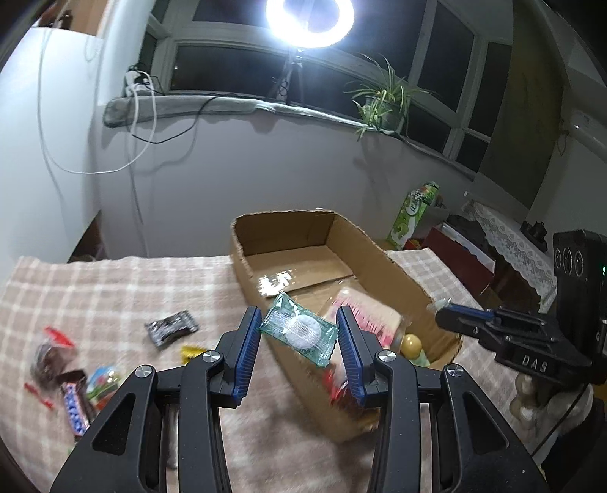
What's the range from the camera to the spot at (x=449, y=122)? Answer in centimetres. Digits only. 146.3
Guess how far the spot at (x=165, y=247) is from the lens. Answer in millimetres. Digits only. 666
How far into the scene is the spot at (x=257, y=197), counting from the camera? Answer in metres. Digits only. 0.671
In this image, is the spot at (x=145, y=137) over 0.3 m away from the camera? yes
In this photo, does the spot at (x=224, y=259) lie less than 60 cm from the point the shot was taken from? yes
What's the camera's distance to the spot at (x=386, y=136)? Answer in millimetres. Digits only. 667
